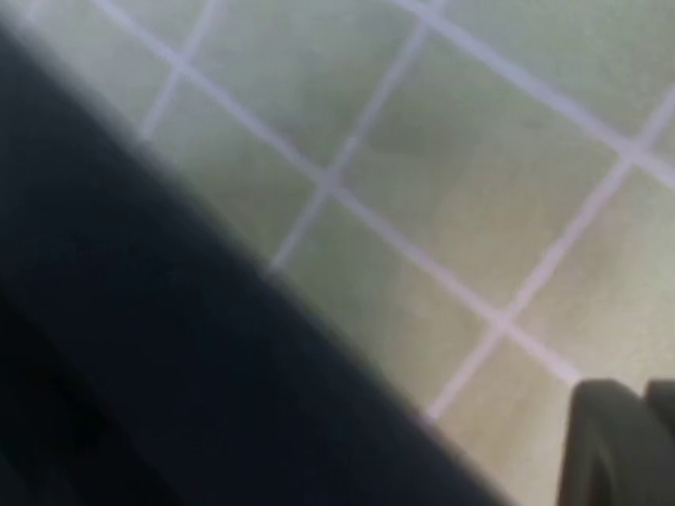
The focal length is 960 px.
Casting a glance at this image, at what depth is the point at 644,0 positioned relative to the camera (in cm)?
18.5

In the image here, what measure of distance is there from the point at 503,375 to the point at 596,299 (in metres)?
0.025

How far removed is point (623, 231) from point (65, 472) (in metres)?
0.137

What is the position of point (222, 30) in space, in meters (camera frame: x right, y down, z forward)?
(-0.028, -0.054, 0.234)

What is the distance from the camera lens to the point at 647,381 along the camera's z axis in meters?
0.186

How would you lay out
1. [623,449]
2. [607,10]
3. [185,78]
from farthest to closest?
[185,78] > [607,10] > [623,449]

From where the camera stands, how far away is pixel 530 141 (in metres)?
0.197

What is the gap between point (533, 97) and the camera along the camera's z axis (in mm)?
196

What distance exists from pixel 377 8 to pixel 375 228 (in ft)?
0.157

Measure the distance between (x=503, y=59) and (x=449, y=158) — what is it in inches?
0.89

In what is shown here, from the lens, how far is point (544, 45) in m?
0.195

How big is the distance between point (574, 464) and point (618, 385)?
80 mm

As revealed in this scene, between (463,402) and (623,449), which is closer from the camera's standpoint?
(623,449)

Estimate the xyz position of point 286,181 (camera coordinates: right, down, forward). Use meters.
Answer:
(-0.012, -0.017, 0.226)

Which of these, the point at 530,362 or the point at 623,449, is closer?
the point at 623,449

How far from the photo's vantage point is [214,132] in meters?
0.235

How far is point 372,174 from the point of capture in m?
0.214

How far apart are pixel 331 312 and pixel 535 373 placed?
49 millimetres

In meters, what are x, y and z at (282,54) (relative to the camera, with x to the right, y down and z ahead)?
(-0.013, -0.046, 0.225)

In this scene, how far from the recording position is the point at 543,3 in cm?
19.5

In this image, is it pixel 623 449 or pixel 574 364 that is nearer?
pixel 623 449

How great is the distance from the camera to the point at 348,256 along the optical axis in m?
0.218

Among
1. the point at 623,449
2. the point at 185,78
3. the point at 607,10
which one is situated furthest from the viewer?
the point at 185,78
